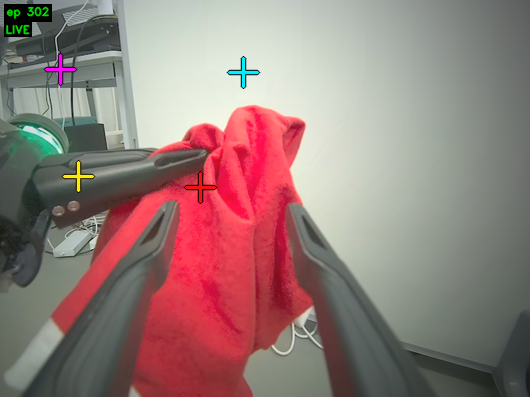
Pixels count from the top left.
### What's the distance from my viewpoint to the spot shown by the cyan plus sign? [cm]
~59.3 centimeters

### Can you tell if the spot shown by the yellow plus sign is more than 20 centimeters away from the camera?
No

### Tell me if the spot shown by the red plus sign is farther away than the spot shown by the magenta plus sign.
No

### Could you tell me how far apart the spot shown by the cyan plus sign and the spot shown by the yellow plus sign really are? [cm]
~56.2 centimeters

